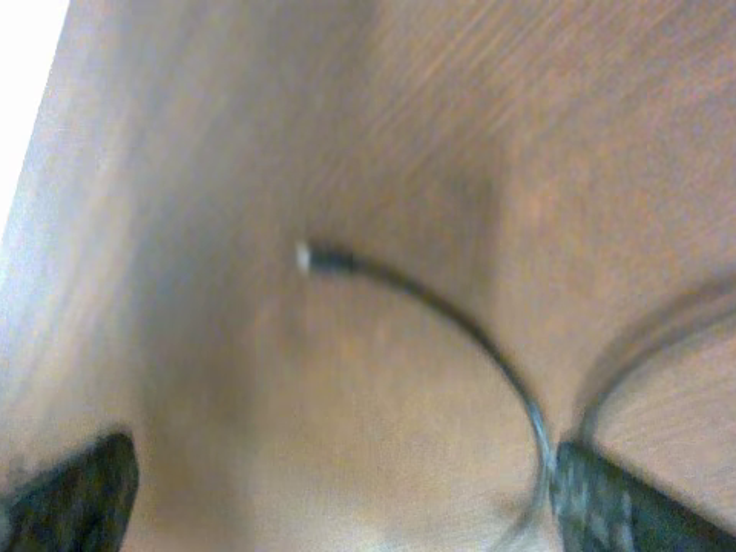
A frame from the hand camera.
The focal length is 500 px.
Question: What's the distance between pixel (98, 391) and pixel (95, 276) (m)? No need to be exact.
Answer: ~0.10 m

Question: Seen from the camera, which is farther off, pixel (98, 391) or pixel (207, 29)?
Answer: pixel (98, 391)

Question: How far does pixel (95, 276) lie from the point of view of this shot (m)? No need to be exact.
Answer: ~0.35 m

